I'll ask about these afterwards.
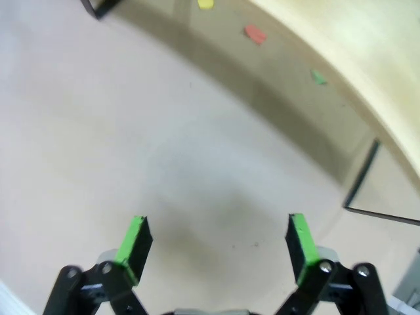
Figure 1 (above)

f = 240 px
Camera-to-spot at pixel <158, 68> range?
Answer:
Approximately 0.250 m
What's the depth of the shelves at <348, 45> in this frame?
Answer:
Approximately 0.100 m
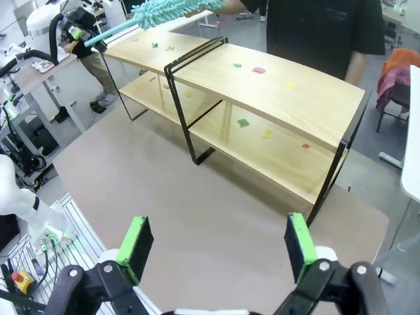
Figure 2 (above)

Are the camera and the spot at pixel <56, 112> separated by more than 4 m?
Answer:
No
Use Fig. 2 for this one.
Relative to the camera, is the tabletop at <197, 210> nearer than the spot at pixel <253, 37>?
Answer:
Yes
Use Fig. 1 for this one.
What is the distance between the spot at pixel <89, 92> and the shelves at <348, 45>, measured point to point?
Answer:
Approximately 0.258 m
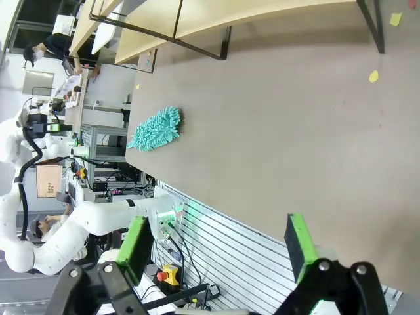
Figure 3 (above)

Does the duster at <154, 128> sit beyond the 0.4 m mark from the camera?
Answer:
Yes
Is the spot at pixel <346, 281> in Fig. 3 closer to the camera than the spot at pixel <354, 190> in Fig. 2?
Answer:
Yes
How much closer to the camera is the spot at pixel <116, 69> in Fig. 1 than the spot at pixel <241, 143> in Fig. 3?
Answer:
0.303 m
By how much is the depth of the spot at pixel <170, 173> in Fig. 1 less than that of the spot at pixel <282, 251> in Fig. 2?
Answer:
0.316 m
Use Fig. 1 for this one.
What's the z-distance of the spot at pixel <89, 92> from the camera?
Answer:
Approximately 0.243 m
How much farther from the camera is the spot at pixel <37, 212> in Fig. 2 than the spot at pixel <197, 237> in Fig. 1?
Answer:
0.461 m
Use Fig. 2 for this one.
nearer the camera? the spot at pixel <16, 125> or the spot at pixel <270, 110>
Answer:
The spot at pixel <270, 110>
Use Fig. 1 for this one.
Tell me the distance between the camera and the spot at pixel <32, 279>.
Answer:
Approximately 0.231 m
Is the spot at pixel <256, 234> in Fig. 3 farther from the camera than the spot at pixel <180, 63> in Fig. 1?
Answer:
Yes
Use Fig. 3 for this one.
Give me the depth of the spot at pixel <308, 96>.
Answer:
Approximately 0.422 m
